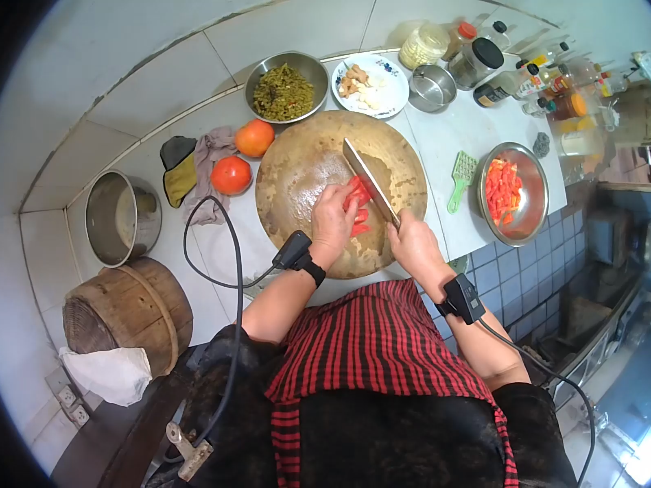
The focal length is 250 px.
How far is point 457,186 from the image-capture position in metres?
0.573

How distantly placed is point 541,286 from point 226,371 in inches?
90.65

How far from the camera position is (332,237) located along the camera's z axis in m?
0.448

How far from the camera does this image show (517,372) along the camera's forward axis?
246 mm

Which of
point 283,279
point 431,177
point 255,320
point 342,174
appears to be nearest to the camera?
point 255,320

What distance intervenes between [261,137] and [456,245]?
1.778 ft

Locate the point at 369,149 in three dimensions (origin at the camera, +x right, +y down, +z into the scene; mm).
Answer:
(92, -204, 505)

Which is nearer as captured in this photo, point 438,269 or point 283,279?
point 438,269

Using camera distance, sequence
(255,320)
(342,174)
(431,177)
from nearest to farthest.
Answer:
(255,320) → (342,174) → (431,177)

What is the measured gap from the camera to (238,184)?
51.8cm

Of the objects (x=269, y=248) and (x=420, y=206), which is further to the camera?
(x=269, y=248)

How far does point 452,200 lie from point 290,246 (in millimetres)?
435

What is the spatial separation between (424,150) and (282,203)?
0.371 meters

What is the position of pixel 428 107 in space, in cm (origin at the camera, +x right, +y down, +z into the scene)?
(24.4, -34.0, 51.1)

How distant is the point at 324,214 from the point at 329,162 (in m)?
0.139

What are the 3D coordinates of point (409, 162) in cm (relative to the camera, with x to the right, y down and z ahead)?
(18.1, -18.1, 50.7)

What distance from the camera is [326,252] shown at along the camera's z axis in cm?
45.0

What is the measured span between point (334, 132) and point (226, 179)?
0.252 meters

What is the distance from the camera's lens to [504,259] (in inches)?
55.96

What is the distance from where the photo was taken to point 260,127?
0.467m

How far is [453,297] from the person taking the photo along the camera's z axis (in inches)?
12.11

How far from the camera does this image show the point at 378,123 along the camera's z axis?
49.5 cm

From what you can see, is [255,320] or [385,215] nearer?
[255,320]
